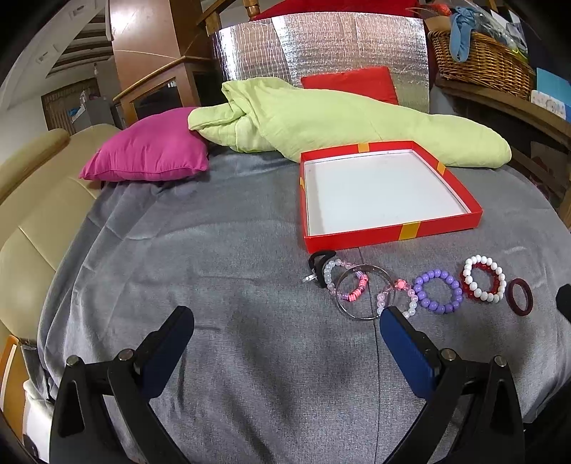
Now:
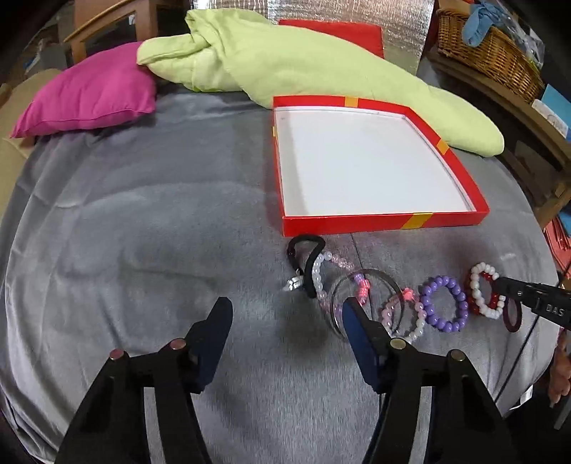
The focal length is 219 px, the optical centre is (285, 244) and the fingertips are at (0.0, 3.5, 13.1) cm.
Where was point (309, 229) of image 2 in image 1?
[326, 245]
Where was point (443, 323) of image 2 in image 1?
[435, 305]
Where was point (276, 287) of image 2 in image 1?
[299, 282]
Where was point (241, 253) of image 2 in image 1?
[276, 264]
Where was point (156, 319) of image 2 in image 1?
[214, 305]
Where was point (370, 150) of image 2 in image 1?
[378, 185]
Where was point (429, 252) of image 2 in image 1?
[425, 253]
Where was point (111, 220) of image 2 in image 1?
[179, 247]
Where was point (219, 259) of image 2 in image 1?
[261, 268]
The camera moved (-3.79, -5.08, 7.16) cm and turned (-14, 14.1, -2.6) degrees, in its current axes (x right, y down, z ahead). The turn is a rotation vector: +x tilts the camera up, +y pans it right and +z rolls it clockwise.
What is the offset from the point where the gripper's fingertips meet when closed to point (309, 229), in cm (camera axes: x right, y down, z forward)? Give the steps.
In image 1: (326, 245)
Lens distortion: small
Without the rotation = (326, 245) rotated by (14, -14.1, 2.6) degrees = (273, 191)
Disparity in y = 191 − 229 = -38 px
Pixels from centre = 191 − 244 = -53 px
Depth = (focal length × move down − pixels from centre × move ahead) ÷ disparity = (219 × (-5.08) − (-53) × 7.16) ÷ (-38) = (-1112.52 − (-379.48)) ÷ (-38) = -733.04 ÷ (-38) = 19.3 cm
Right of the camera = (x − centre x) × depth ÷ focal length = (309 − 285) × 19.3 ÷ 219 = 2.1 cm
Down from the camera = (y − centre y) × depth ÷ focal length = (229 − 244) × 19.3 ÷ 219 = -1.3 cm
Offset = (right, down, depth) − fingertips = (2.1, -1.3, 19.3) − (0.0, 3.5, 13.1) = (2.1, -4.8, 6.2) cm
Would closing now pinch that exact spot? no
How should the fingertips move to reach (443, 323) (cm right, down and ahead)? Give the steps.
In image 1: (435, 305)
Lens distortion: too large to triangulate
Depth ≈ 14.5 cm
Right of the camera ≈ 13.8 cm
Down from the camera ≈ 6.8 cm
Offset = (right, down, depth) − fingertips = (13.8, 6.8, 14.5) − (0.0, 3.5, 13.1) = (13.8, 3.3, 1.4) cm
Would closing now pinch that exact spot? no
